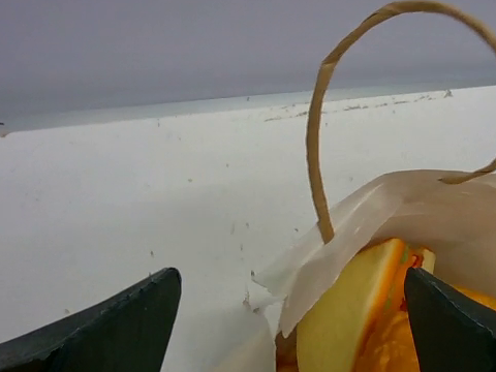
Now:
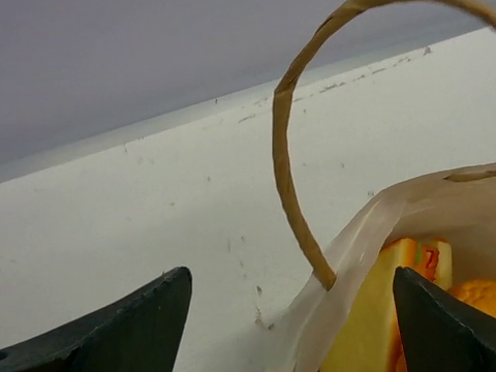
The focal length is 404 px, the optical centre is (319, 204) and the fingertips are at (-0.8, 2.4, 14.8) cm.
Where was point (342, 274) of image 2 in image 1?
[339, 235]
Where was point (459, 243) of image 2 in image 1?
[442, 259]
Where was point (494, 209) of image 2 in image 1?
[473, 226]
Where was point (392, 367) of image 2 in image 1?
[363, 342]
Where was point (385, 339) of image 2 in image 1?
[362, 319]
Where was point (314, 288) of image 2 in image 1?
[314, 237]
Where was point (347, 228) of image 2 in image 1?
[350, 197]
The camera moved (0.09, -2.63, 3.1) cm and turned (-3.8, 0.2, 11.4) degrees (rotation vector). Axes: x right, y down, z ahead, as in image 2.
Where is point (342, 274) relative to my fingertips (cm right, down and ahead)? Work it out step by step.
Match in image 1: (339, 235)
Lens distortion: small
Corrected for the turn = (339, 235) rotated by (3.8, -0.2, -11.4) degrees = (341, 204)
Disparity in y = 204 - 274 = -70 px
Pixels from centre = 204 - 204 = 0 px
Depth = (focal length × move down - pixels from centre × move ahead) / disparity = (404 × (-2.63) - 0 × 3.1) / (-70) = (-1062.52 - 0) / (-70) = -1062.52 / (-70) = 15.2 cm
Right of the camera = (x - centre x) × depth / focal length = (342 - 319) × 15.2 / 404 = 0.9 cm
Down from the camera = (y - centre y) × depth / focal length = (274 - 204) × 15.2 / 404 = 2.6 cm
Offset = (right, down, depth) - fingertips = (0.9, 2.6, 15.2) - (-0.8, 2.4, 14.8) = (1.7, 0.2, 0.4) cm
Between the fingers? yes
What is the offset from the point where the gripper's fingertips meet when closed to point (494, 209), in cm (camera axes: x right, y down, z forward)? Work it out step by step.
Match in image 1: (473, 226)
Lens distortion: small
Corrected for the turn = (473, 226) rotated by (3.8, -0.2, -11.4) degrees = (470, 169)
Disparity in y = 169 - 209 = -40 px
Pixels from centre = 169 - 204 = -35 px
Depth = (focal length × move down - pixels from centre × move ahead) / disparity = (404 × (-2.63) - (-35) × 3.1) / (-40) = (-1062.52 - (-108.5)) / (-40) = -954.02 / (-40) = 23.9 cm
Right of the camera = (x - centre x) × depth / focal length = (494 - 319) × 23.9 / 404 = 10.4 cm
Down from the camera = (y - centre y) × depth / focal length = (209 - 204) × 23.9 / 404 = 0.3 cm
Offset = (right, down, depth) - fingertips = (10.4, 0.3, 23.9) - (-0.8, 2.4, 14.8) = (11.2, -2.1, 9.1) cm
Between the fingers? no
